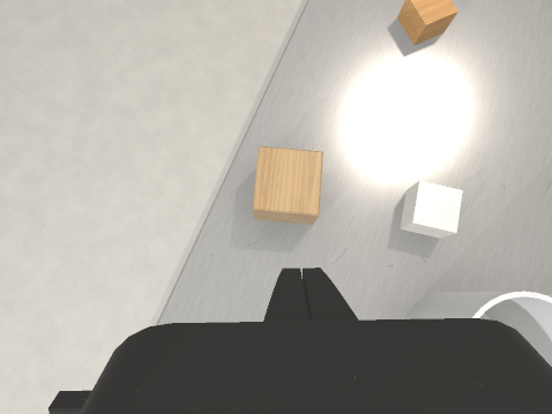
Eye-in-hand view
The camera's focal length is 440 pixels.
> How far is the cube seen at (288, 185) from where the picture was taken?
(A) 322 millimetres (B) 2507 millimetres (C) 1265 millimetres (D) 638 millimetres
A
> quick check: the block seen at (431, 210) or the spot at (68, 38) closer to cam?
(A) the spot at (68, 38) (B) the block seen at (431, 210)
B
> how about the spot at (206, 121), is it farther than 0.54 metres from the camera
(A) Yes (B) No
A
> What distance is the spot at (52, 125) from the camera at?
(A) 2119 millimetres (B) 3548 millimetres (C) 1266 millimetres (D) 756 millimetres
C
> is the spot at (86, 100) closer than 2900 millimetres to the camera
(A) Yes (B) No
A
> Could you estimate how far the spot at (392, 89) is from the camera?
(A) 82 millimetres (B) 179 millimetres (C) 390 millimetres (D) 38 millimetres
C
